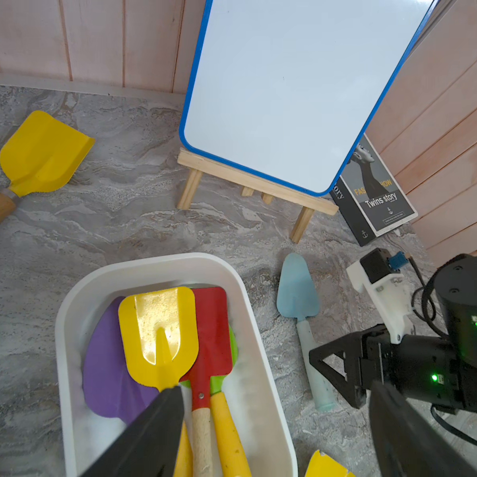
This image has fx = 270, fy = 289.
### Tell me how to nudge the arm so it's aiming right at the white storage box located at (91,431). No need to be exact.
left 161 mm; down 153 mm

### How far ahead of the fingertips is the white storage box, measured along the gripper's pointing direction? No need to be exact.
about 76 mm

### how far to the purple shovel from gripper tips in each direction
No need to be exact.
left 144 mm; down 143 mm; forward 98 mm

